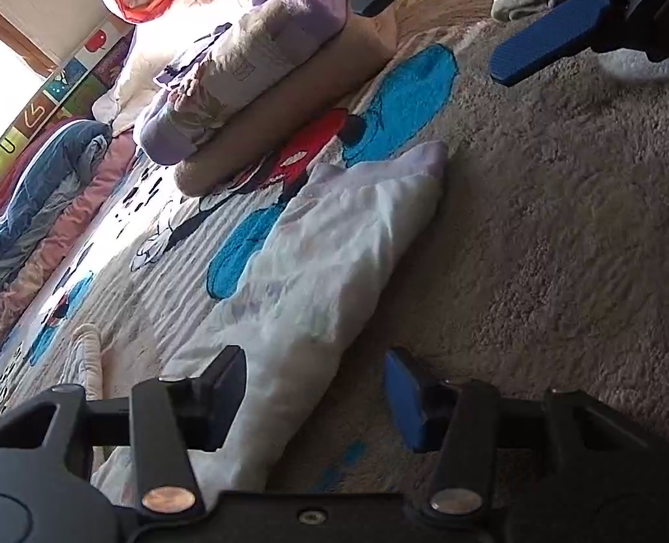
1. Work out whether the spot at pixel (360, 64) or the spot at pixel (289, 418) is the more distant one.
Of the spot at pixel (360, 64) and the spot at pixel (289, 418), the one farther from the camera is the spot at pixel (360, 64).
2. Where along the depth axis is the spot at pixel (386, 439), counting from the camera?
The camera's distance to the spot at pixel (386, 439) comes out to 14.8 centimetres.
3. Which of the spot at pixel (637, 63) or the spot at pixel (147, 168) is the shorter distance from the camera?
Between the spot at pixel (147, 168) and the spot at pixel (637, 63), the nearer to the camera turns out to be the spot at pixel (637, 63).
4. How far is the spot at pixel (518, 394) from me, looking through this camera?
Relative to the camera, the spot at pixel (518, 394) sits at a depth of 12.6 centimetres.
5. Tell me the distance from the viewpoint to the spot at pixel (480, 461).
Seen from the camera, the spot at pixel (480, 461) lies at a depth of 7.0 centimetres.
